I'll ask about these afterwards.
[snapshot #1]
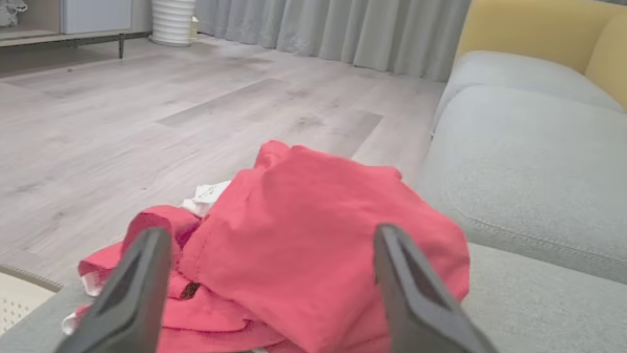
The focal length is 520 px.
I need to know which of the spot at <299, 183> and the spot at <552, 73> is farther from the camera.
The spot at <552, 73>

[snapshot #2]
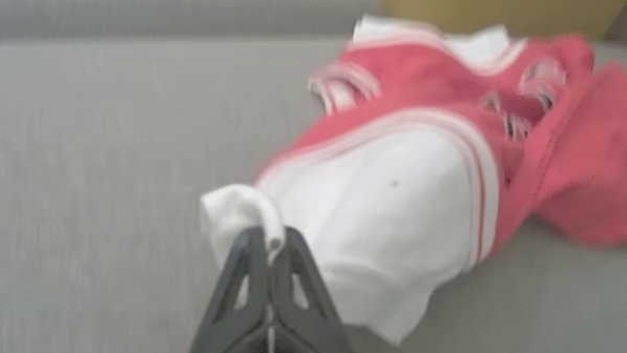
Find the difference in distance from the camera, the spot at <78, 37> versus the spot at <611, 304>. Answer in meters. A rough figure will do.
0.2 m

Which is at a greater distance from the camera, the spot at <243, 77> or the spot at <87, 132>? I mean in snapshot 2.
The spot at <243, 77>

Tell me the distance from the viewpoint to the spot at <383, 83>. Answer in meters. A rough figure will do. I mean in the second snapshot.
0.3 m

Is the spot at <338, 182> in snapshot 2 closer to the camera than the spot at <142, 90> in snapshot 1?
Yep

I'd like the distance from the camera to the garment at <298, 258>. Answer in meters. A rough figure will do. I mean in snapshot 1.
0.3 m

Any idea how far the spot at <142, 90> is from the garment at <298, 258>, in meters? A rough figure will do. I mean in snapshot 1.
2.2 m

